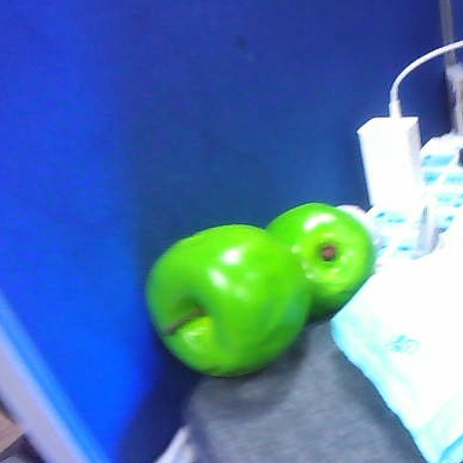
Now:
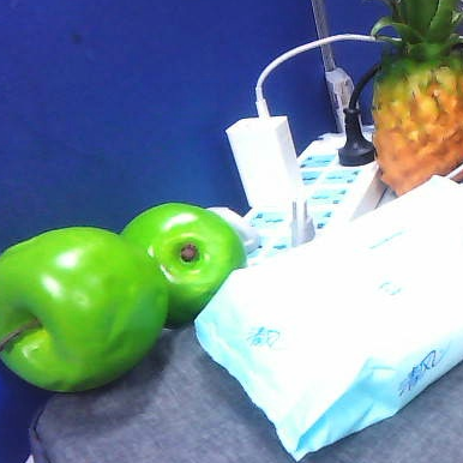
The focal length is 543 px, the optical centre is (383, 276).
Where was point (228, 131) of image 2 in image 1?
[359, 131]
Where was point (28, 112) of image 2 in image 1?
[196, 113]
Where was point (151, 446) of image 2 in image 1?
[293, 437]
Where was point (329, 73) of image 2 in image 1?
[450, 69]
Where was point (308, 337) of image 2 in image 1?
[449, 351]
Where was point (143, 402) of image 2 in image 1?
[282, 392]
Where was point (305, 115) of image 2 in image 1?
[424, 112]
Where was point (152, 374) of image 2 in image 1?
[290, 366]
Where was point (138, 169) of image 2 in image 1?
[280, 167]
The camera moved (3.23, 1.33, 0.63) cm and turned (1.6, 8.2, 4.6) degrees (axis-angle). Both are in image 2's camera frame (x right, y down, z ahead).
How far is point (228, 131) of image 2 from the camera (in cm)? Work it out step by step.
Same point in image 1: (359, 131)
Lens distortion: small
With the camera's turn undone = (359, 131) rotated by (-1.6, -8.2, -4.6) degrees = (269, 150)
Disparity in x = 269 - 228 = 41 px
Pixels from centre = 269 - 383 = -114 px
Depth = (focal length * move right - pixels from centre * move ahead) / disparity = (543 * 3.23 - (-114) * 0.63) / 41 = (1753.89 - (-71.82)) / 41 = 1825.71 / 41 = 44.5 cm
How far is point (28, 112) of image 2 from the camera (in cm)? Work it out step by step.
Same point in image 1: (196, 113)
Lens distortion: small
With the camera's turn undone = (196, 113) rotated by (-1.6, -8.2, -4.6) degrees = (93, 139)
Disparity in x = 93 - 28 = 65 px
Pixels from centre = 93 - 383 = -290 px
Depth = (focal length * move right - pixels from centre * move ahead) / disparity = (543 * 3.23 - (-290) * 0.63) / 65 = (1753.89 - (-182.7)) / 65 = 1936.59 / 65 = 29.8 cm
